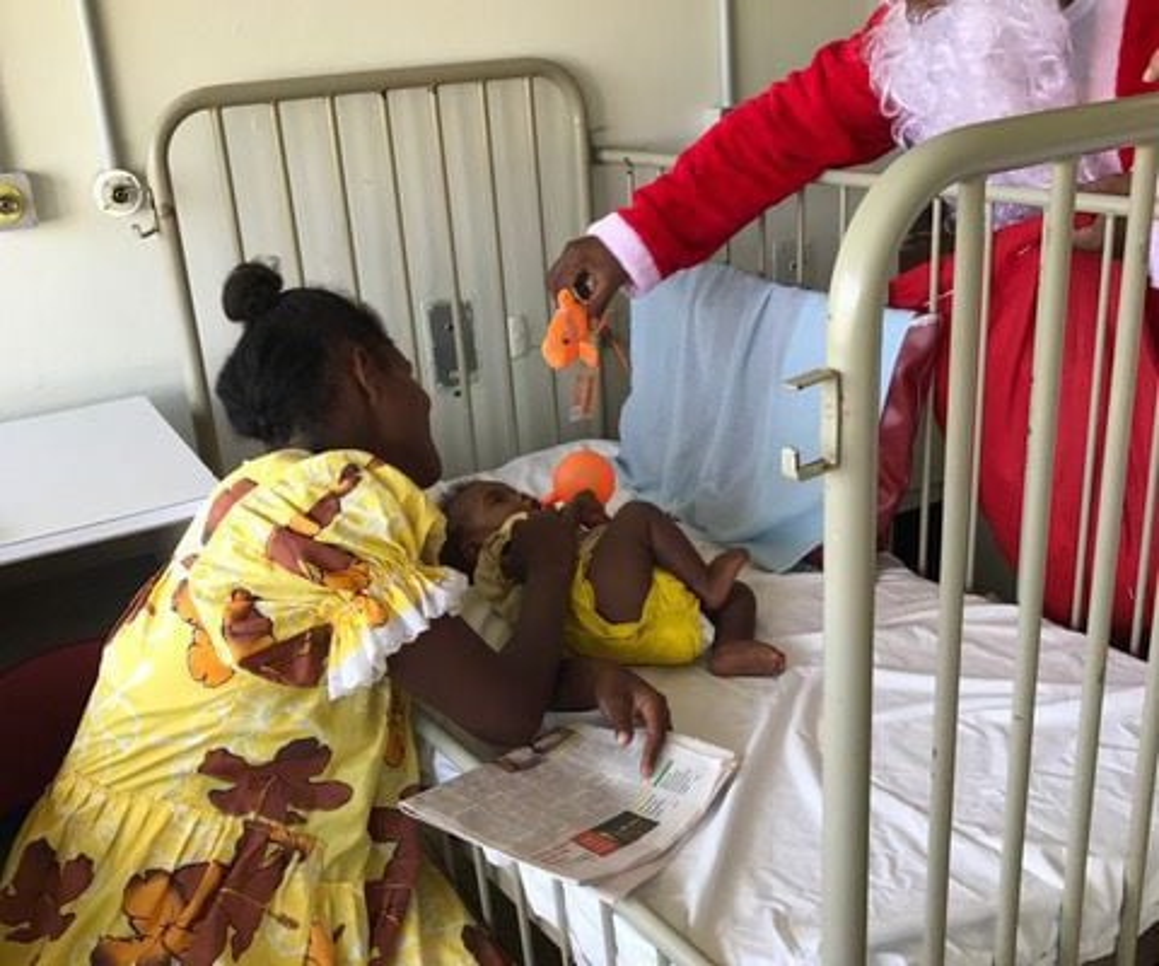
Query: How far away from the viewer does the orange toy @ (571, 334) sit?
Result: 276.7 cm from the camera.
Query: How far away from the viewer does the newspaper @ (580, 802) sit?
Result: 221.6 cm from the camera.
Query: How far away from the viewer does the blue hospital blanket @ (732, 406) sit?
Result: 288.9 cm from the camera.
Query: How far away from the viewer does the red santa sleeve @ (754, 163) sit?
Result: 276.4 cm from the camera.
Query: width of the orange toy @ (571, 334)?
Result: 8.3 cm
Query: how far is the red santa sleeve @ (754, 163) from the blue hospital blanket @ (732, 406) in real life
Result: I get 36.1 cm.
